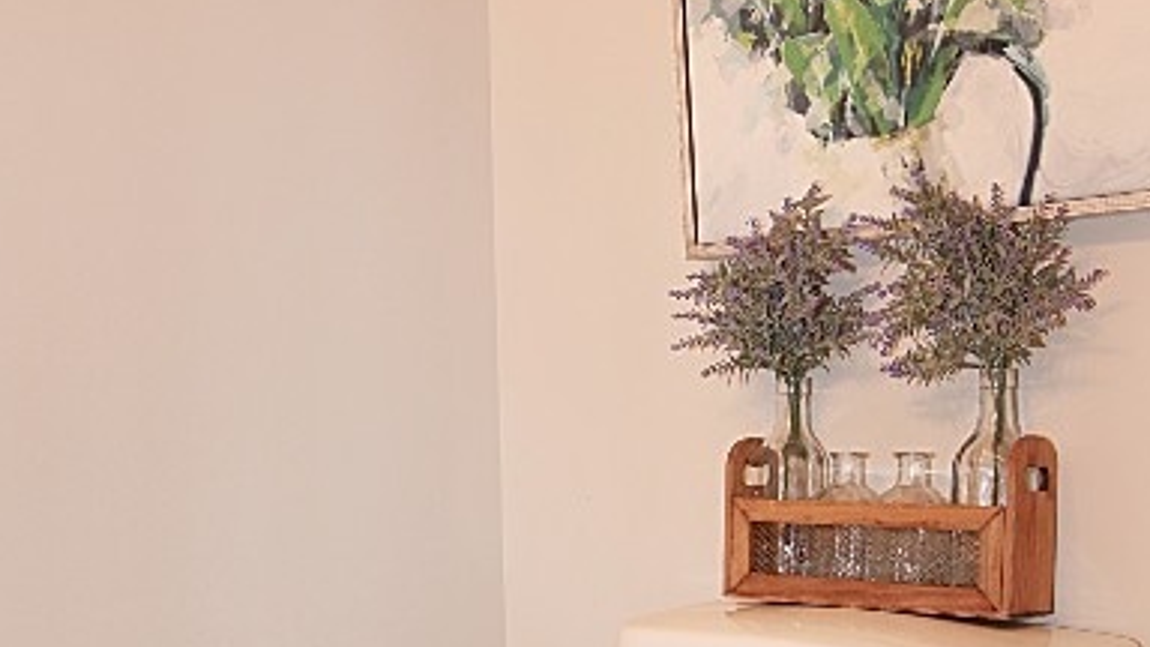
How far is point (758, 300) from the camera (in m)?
1.456
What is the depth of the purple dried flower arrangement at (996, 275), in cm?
131.9
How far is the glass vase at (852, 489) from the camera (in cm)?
145.6
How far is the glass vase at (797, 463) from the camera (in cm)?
147.8
